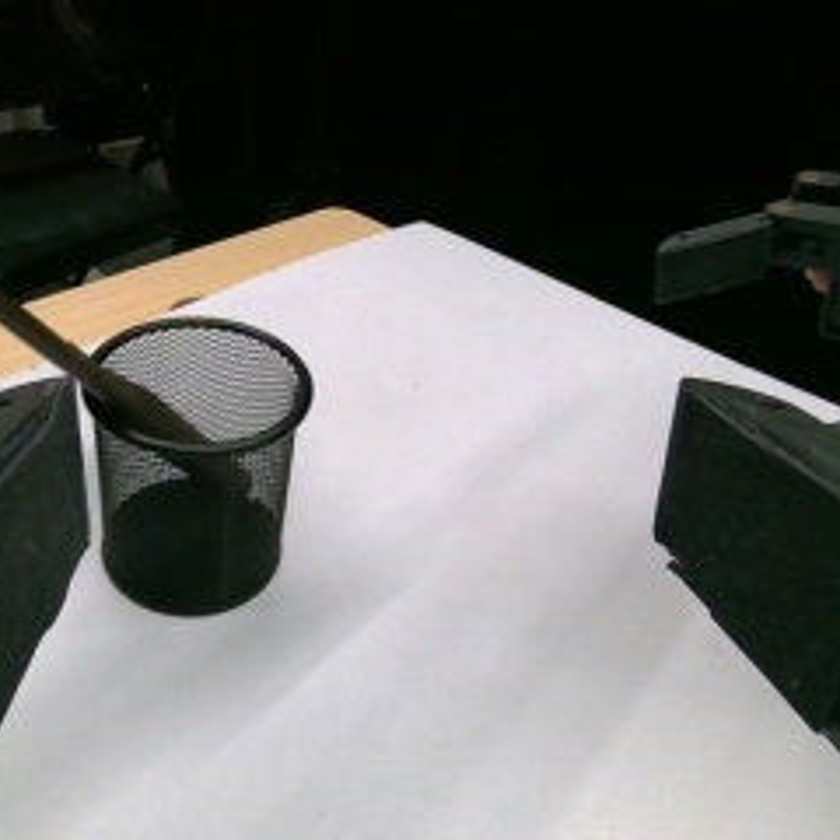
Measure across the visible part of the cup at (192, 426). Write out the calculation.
Physical span ~ 12.8 cm
Edge pixels: (156, 611), (213, 319)
Span in the image = sqrt((213 - 156)**2 + (611 - 319)**2) = 298 px
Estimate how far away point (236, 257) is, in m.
0.635
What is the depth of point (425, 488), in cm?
41.2
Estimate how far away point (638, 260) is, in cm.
122.5
